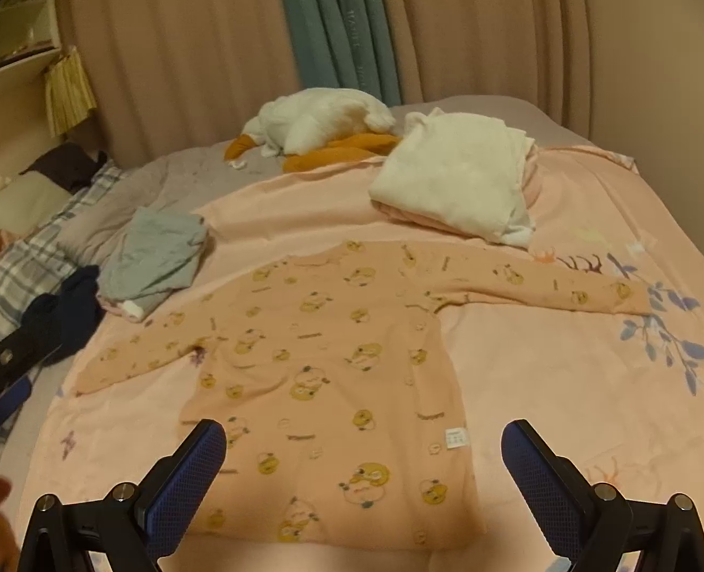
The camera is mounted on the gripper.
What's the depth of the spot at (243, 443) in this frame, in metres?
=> 0.312 m
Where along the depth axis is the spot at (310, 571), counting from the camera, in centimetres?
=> 20.1 cm
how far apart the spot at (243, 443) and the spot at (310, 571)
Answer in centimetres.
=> 15.7 cm
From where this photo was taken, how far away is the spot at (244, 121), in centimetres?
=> 120.2 cm
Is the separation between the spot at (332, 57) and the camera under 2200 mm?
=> Yep
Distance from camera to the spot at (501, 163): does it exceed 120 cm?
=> Nope
